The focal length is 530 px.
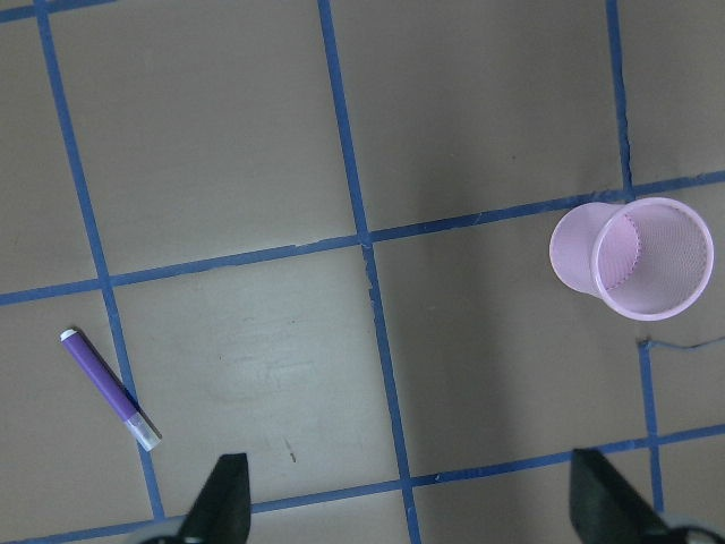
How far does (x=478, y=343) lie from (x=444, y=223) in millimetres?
116

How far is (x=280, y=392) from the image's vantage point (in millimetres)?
493

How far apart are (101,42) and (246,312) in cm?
26.5

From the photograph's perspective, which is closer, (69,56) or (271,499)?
(69,56)

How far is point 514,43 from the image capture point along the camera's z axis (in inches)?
17.90

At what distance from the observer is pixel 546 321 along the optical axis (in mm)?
487

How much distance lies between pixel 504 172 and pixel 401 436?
263 mm

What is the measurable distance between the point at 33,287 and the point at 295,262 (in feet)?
0.789

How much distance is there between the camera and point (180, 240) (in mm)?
474

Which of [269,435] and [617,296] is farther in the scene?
[269,435]

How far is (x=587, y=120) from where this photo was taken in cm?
46.4

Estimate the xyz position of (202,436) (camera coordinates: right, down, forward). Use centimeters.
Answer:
(-15.5, 15.4, 49.9)

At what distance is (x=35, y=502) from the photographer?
505 mm

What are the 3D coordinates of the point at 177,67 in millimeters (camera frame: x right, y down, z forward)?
(-163, -179, 455)

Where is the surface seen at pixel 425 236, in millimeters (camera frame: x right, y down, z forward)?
(54, -34, 476)

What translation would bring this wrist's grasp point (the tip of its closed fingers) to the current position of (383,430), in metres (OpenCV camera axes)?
(0.005, 0.091, 0.339)

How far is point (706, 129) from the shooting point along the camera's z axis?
466 mm

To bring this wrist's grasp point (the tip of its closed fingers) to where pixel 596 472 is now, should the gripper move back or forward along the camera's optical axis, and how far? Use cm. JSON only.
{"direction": "back", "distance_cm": 3.1}

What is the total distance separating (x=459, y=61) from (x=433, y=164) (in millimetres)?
90

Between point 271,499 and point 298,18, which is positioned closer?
point 298,18

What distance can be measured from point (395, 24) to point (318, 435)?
0.378 m

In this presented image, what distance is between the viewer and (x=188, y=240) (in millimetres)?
474

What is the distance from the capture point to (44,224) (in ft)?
1.547

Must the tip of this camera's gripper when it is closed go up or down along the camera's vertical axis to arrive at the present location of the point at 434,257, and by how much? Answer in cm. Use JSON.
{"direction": "up", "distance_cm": 7.2}

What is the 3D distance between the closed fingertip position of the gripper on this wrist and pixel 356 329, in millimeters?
327
